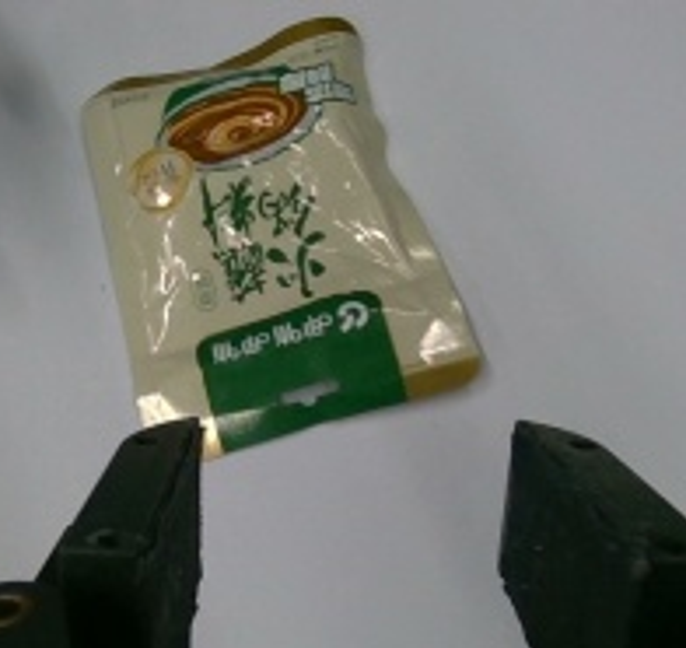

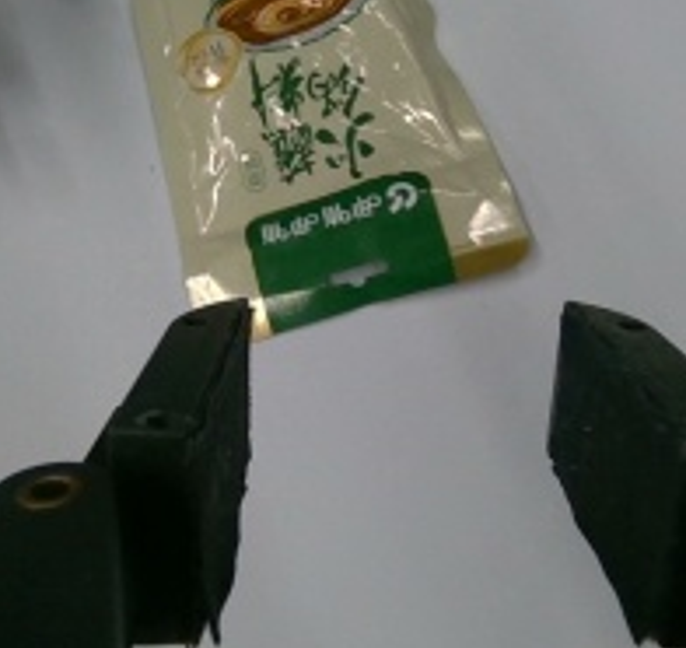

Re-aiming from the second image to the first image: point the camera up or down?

up

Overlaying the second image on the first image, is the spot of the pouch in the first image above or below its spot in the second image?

below

